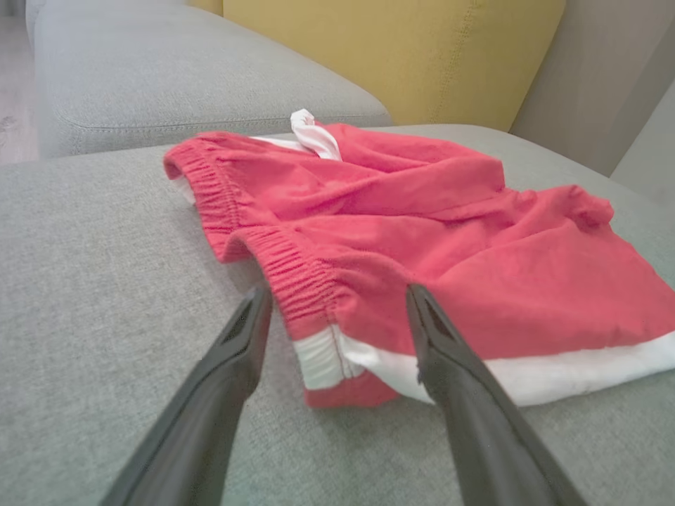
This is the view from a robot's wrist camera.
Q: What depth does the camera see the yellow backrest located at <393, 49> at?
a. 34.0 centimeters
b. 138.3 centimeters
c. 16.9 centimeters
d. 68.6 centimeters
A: d
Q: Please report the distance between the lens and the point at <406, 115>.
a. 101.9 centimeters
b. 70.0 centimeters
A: b
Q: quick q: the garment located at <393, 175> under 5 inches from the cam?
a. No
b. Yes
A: a
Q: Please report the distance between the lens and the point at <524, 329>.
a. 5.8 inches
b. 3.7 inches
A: a
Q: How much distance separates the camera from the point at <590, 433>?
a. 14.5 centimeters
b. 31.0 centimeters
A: a
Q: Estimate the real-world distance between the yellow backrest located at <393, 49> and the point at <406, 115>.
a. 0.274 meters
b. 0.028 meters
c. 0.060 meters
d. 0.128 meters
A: d
